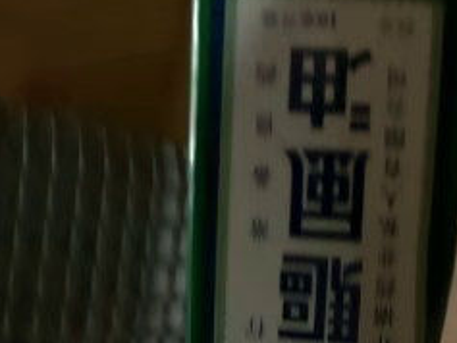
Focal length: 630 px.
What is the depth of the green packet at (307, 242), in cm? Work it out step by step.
Physical span ≈ 3.0 cm
Edges: (192, 239), (454, 248)
Span in the image = sqrt((454 - 192)^2 + (248 - 239)^2) = 262 px
Distance = focal length * physical span / span in the image = 630 * 3.0 / 262 = 7.2 cm
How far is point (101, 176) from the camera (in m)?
0.540
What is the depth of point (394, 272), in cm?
7.1
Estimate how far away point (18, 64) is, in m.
0.843
